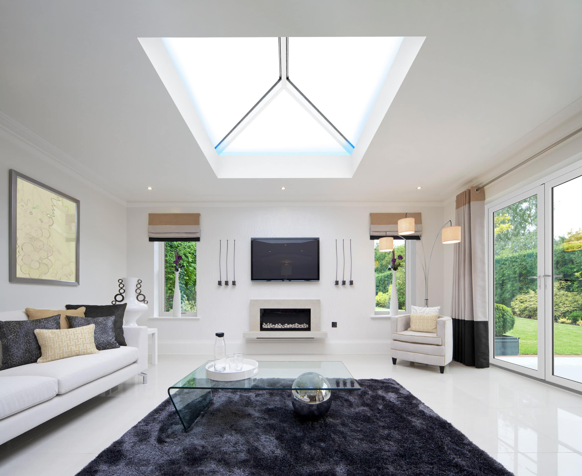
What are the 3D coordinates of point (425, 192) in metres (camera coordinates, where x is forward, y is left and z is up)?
(5.65, -2.05, 0.69)

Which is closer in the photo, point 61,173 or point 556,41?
point 556,41

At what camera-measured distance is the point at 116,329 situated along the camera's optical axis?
383cm

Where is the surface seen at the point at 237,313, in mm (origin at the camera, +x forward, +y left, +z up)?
(5879, 846, -1197)

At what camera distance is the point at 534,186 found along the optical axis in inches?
157

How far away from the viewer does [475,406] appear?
10.3 ft

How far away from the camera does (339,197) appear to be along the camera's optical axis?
590cm

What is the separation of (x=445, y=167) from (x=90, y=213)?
4532mm

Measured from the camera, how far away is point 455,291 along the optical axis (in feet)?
17.0

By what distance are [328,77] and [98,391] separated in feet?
11.4

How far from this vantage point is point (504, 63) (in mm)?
2398

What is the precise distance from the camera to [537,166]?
3830 millimetres

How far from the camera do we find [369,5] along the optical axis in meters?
1.93

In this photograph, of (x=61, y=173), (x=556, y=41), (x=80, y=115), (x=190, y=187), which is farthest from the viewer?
(x=190, y=187)

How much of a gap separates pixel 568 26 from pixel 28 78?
3.39 m

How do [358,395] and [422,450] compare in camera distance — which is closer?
[422,450]

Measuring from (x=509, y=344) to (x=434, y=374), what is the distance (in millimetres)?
1001

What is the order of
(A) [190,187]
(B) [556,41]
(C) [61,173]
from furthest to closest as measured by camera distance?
(A) [190,187]
(C) [61,173]
(B) [556,41]

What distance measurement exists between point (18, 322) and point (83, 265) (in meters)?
1.80

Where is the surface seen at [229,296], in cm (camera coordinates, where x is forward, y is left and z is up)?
(591, 98, -92)

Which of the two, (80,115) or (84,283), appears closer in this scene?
(80,115)

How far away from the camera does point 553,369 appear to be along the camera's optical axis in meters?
3.72

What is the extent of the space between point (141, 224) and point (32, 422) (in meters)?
4.08
